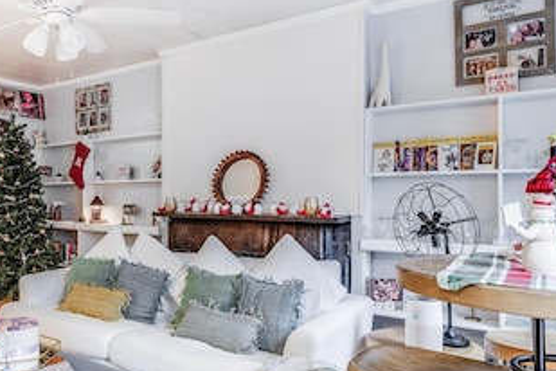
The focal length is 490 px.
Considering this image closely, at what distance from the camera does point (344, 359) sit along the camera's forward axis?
110 inches

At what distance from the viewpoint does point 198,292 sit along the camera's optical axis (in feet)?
9.46

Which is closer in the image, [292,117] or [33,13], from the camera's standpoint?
[33,13]

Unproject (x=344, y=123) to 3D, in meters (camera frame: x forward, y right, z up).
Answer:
(3.75, 0.42, 0.44)

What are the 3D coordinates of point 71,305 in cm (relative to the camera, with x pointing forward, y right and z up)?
(300, -136, -79)

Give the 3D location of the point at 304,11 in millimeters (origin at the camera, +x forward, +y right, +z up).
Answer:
(3771, 147, 1255)

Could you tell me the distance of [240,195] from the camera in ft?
13.5

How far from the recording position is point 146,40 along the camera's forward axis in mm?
4134

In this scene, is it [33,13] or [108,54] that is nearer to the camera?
[33,13]

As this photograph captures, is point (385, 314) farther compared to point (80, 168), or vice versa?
point (80, 168)

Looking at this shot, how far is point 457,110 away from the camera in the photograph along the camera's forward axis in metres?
3.65

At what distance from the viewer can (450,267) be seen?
1.21m

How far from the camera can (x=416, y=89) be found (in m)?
3.77

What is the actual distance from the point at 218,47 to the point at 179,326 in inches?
96.3

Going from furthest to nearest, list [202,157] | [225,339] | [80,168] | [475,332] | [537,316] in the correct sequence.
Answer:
[80,168] > [202,157] > [475,332] > [225,339] > [537,316]

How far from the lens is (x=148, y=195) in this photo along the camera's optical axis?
4.89 meters

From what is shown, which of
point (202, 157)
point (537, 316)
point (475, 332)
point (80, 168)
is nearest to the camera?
point (537, 316)

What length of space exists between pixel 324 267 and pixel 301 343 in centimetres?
81

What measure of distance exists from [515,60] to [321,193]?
56.1 inches

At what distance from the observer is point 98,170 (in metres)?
5.14

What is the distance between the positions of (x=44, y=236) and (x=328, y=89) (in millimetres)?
3143

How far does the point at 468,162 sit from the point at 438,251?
23.4 inches

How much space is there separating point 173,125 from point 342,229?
5.87 feet
